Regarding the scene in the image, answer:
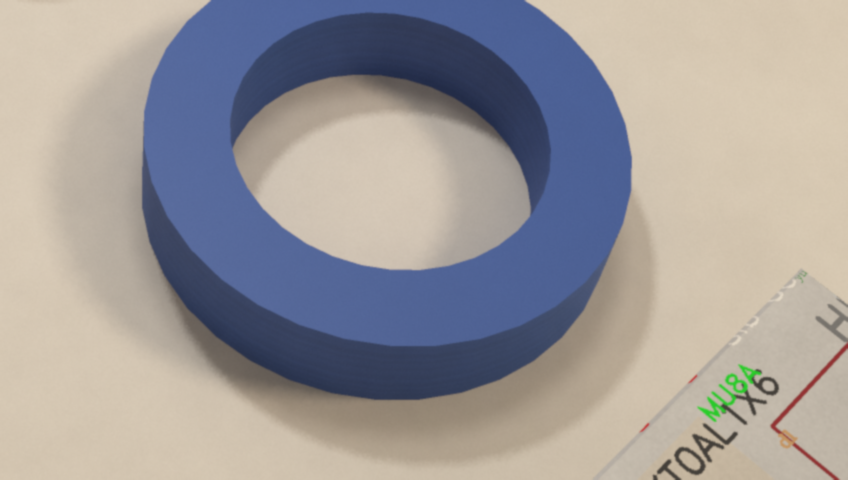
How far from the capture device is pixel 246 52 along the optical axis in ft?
1.361

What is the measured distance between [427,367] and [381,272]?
2.3 cm

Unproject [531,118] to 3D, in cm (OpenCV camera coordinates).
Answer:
(2.6, -3.0, 42.5)

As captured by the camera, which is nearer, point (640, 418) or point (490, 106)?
point (640, 418)

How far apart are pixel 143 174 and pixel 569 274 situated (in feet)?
0.332

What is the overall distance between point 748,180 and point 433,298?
10.8cm

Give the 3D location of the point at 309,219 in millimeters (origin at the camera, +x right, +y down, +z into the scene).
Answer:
(-28, -5, 420)

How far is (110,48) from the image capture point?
1.444ft

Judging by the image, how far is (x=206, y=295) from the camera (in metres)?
0.388

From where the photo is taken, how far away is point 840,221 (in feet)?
1.458

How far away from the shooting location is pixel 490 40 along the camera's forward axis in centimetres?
42.9

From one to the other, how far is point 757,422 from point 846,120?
21.4cm

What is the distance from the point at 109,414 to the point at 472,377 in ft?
0.267

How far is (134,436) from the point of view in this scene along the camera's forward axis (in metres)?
0.380

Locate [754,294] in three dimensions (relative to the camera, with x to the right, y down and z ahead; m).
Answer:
(0.081, 0.013, 0.427)

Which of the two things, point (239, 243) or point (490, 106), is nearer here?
point (239, 243)

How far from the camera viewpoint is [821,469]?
0.872ft

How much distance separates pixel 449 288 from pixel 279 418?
0.157 ft

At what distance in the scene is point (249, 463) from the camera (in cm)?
38.0

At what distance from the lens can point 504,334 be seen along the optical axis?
38.3 cm

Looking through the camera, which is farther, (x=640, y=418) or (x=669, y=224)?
(x=669, y=224)
